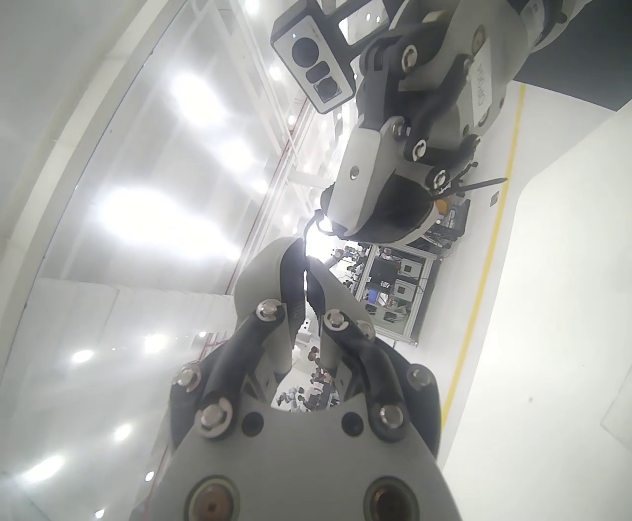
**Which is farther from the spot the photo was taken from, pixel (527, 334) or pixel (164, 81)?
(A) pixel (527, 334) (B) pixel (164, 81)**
(B)

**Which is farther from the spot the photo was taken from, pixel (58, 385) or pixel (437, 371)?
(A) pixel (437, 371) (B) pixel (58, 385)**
(B)

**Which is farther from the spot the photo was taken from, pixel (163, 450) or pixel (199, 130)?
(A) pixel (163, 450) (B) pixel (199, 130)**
(A)

